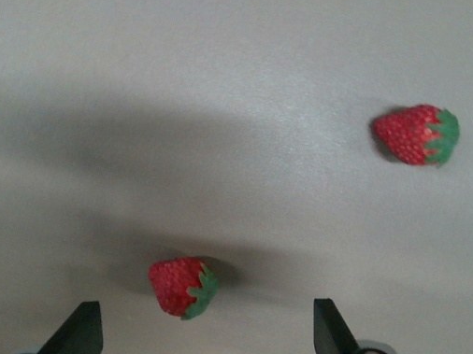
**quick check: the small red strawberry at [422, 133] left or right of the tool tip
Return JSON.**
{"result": "right"}

